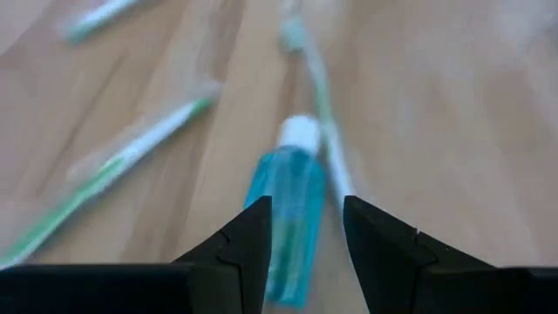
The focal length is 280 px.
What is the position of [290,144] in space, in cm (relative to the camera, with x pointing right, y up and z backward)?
(0.5, 0.7, -14.8)

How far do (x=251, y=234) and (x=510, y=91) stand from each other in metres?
0.249

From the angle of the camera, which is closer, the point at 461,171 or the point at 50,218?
the point at 50,218

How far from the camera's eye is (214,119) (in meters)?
0.174

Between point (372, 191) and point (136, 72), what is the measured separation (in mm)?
168

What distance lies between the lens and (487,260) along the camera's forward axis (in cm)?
14.7

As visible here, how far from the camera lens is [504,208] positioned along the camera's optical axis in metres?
0.164

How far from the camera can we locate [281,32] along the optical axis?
0.738 feet

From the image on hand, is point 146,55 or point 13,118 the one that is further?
point 146,55

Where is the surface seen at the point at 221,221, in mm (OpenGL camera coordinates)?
(-29, -32, -142)

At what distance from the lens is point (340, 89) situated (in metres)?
0.199

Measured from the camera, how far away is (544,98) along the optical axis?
8.63 inches

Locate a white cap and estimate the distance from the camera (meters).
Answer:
(301, 134), 0.153 meters

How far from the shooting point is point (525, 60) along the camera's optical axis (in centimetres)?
24.3

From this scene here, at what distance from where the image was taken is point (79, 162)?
149 millimetres

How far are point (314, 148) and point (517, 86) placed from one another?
19.2 cm

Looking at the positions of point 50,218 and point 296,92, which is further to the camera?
point 296,92
